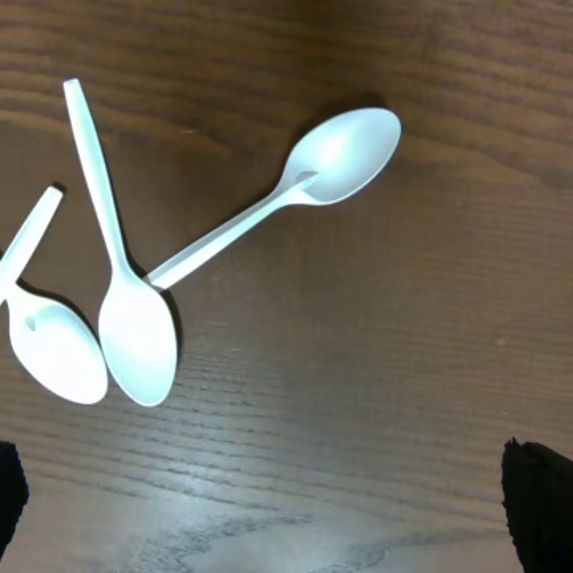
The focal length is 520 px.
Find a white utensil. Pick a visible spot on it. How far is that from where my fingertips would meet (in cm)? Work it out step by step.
Where the fingertips would meet: at (252, 470), depth ≈ 9.5 cm
White utensil: at (134, 320), depth ≈ 25.8 cm
Forward = object depth - fingertip depth = 25.8 - 9.5 = 16.3 cm
Right of the fingertips ≈ -6.1 cm
Down from the fingertips ≈ -1.7 cm
Distance = √(forward² + right² + down²) = √(16.3² + (-6.1)² + (-1.7)²) = 17.5 cm
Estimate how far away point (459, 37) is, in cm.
26.4
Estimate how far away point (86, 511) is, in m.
0.27
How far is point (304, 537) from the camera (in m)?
0.27
